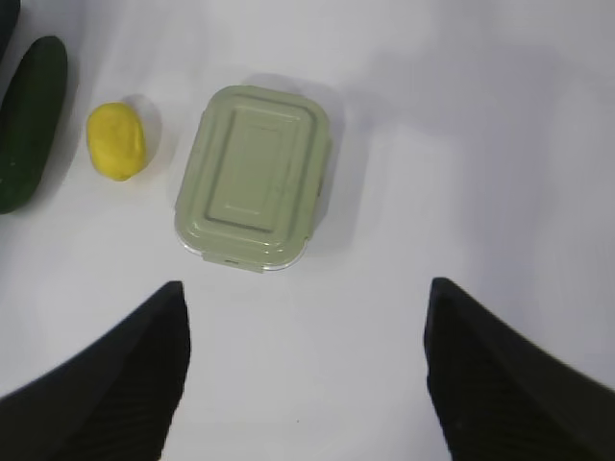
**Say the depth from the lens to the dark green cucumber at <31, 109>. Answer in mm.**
Its depth is about 403 millimetres.

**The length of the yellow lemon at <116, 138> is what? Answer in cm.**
Around 6.6 centimetres, longest side.

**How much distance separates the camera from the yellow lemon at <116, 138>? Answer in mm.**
Approximately 392 millimetres.

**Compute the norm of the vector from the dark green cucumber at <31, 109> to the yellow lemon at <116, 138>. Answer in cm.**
8.2 centimetres or so.

